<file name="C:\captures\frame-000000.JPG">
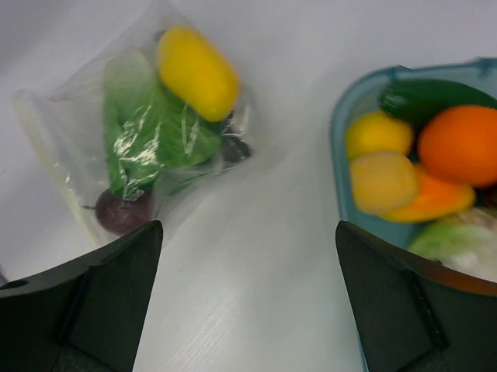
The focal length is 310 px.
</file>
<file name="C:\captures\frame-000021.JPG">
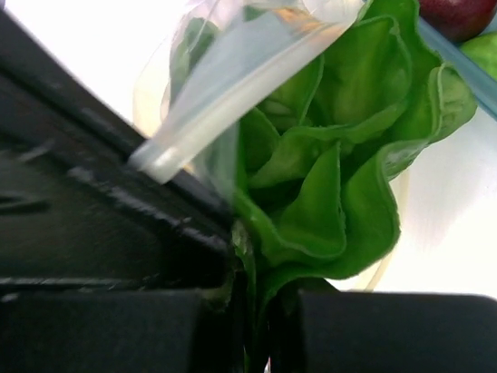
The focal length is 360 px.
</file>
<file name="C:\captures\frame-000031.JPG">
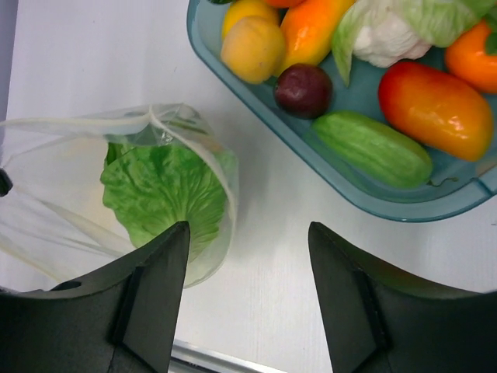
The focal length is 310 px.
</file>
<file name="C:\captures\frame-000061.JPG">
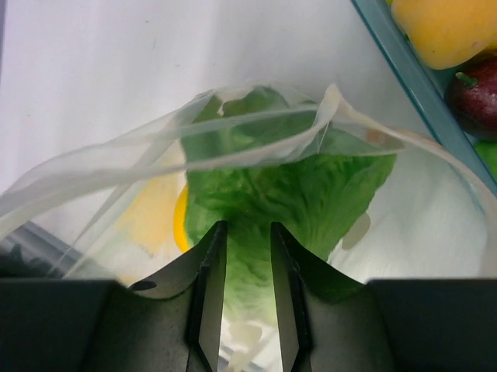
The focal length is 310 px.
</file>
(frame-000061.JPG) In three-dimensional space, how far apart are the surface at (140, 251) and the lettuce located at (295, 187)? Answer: 31.5 cm
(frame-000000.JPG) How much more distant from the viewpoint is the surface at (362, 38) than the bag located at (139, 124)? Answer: 10.7 cm
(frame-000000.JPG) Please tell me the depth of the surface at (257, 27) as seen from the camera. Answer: 41.6 cm
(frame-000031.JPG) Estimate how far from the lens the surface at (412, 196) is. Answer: 27.6 cm
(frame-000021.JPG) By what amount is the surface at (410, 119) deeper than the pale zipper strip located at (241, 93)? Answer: 2.2 cm
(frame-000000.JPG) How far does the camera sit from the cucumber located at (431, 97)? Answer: 29.8 cm
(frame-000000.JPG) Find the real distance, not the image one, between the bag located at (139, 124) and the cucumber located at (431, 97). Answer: 29.1 cm
